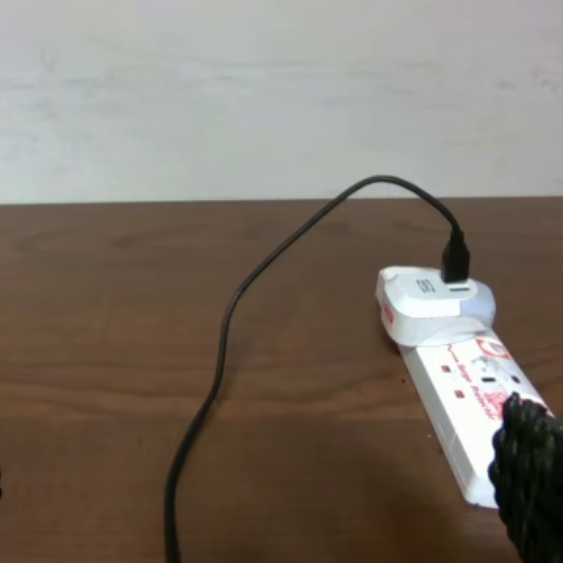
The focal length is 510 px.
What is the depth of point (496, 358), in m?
0.32
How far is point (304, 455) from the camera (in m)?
0.29
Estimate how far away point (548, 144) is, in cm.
57.6
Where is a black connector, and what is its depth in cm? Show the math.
Pixel: (454, 271)
Endpoints: (453, 281), (459, 230)
Apparent span = sqrt((459 - 453)**2 + (281 - 230)**2) = 51 px
Actual span ~ 3.5 cm
Distance from the camera = focal length * actual span / apparent span = 510 * 3.5 / 51 = 35.0 cm
